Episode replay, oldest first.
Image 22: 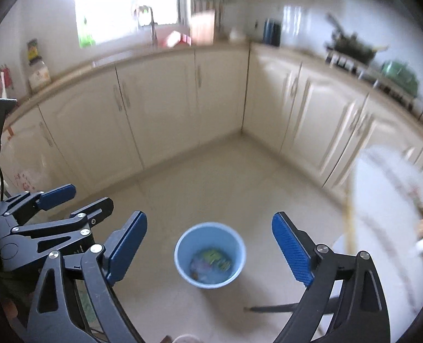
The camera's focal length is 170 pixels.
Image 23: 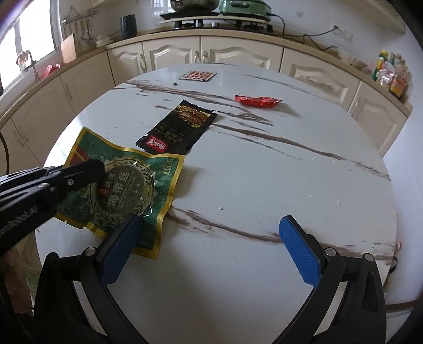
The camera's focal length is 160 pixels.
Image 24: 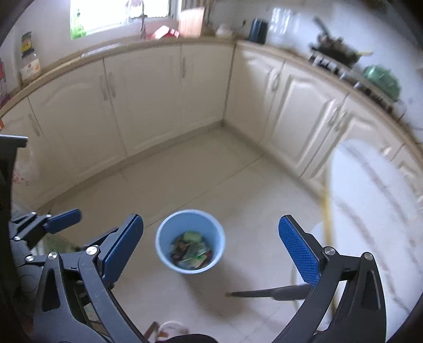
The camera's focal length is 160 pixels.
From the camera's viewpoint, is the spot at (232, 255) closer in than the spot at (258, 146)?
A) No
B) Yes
B)
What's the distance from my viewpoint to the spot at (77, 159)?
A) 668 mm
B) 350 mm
A)
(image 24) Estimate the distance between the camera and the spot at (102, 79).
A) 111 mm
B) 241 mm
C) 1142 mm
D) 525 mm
D)
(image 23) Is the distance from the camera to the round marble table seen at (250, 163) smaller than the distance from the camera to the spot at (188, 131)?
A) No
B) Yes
B)
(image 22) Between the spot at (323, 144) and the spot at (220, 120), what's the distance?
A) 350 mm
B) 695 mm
B)
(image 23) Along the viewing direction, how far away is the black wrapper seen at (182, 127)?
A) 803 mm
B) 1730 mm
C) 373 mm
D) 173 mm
D)
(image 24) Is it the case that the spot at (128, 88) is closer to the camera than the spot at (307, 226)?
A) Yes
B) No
A)
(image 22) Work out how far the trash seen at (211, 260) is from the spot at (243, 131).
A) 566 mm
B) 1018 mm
B)
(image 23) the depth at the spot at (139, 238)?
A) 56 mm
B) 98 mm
B)
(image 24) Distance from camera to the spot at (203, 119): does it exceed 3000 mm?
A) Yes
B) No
B)
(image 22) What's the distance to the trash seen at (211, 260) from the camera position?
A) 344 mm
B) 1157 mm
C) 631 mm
C)
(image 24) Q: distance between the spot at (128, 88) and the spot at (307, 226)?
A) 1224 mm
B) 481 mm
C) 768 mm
A)
